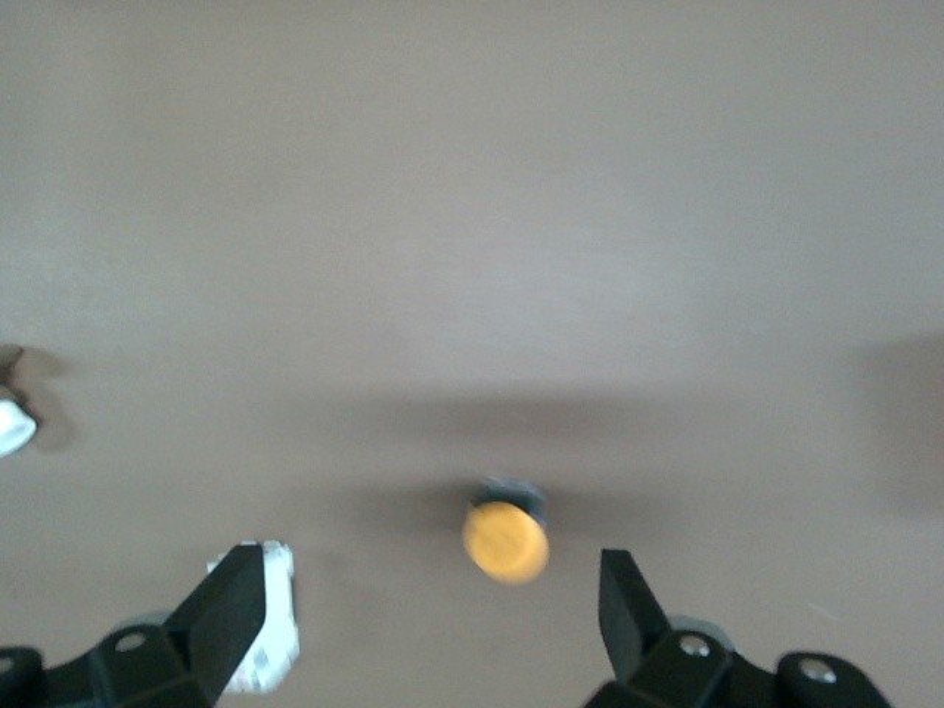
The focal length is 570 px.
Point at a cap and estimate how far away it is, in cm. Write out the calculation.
Location: (503, 540)
Edge pixels: (488, 575), (521, 509)
Size in the image = sqrt((521 - 488)^2 + (575 - 509)^2) = 74 px
Real size: about 3.9 cm
Depth = focal length * real size / size in the image = 570 * 3.9 / 74 = 30.0 cm
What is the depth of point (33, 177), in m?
0.410
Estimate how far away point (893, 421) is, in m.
0.354
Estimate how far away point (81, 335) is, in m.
0.409
